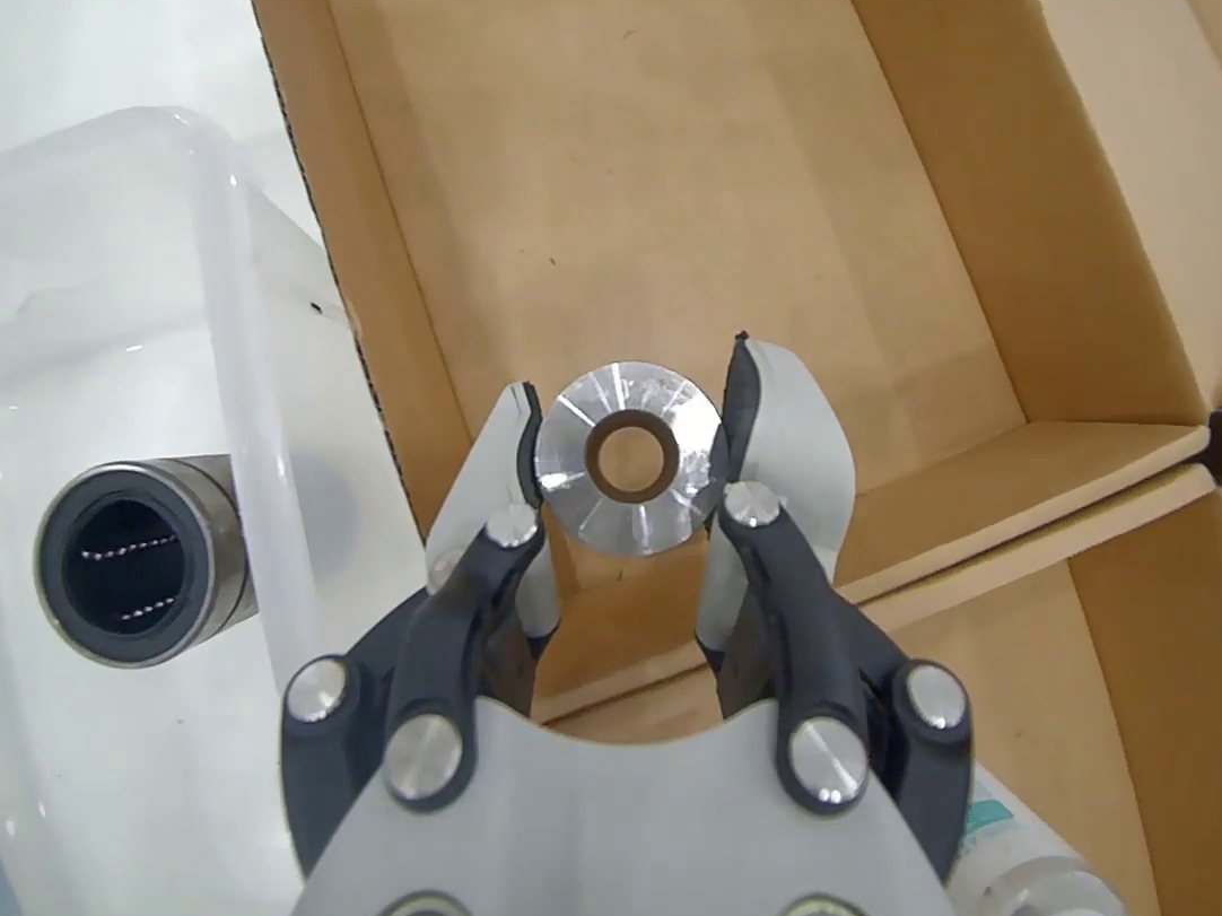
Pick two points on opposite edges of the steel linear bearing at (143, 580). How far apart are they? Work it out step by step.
Physical span ≈ 4.9 cm
Edge pixels: (119, 462), (160, 663)
Span in pixels = √((160 − 119)² + (663 − 462)²) = 205 px
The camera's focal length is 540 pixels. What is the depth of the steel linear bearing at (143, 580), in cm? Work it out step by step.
Depth = focal length × physical span / span in pixels = 540 × 4.9 / 205 = 12.9 cm
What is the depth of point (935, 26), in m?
0.180
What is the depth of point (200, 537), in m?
0.125
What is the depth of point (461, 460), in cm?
17.8
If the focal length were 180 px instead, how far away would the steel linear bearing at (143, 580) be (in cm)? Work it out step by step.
Depth = focal length × physical span / span in pixels = 180 × 4.9 / 205 = 4.3 cm
